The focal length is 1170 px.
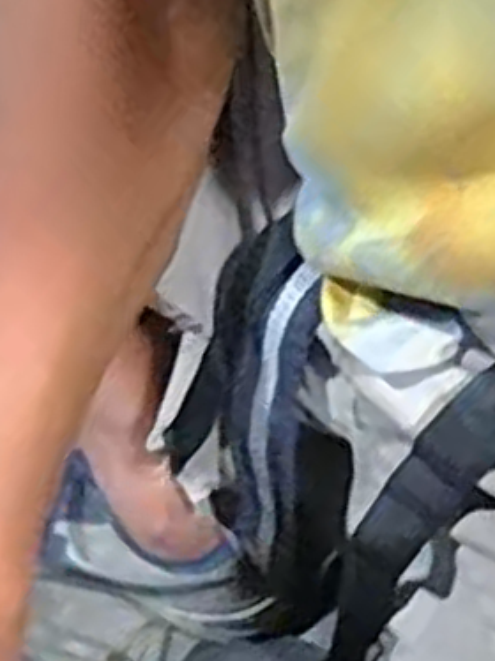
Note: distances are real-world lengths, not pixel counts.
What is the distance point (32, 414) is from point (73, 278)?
0.048 meters

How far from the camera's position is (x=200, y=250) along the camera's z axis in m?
0.487

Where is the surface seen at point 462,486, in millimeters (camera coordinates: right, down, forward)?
(69, 50, 373)

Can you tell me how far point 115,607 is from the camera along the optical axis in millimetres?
684

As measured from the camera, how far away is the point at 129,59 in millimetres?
387

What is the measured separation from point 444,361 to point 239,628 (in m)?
0.353

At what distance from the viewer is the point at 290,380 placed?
17.62 inches

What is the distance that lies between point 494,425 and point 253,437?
5.39 inches

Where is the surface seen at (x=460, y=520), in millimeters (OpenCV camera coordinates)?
(72, 64, 393)

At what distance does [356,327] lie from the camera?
0.394m

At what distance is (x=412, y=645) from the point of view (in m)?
0.446

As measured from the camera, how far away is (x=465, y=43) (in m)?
0.286

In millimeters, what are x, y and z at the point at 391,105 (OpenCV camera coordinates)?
(38, -60, 322)

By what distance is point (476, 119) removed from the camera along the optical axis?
0.295 metres

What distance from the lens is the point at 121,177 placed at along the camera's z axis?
0.395 meters
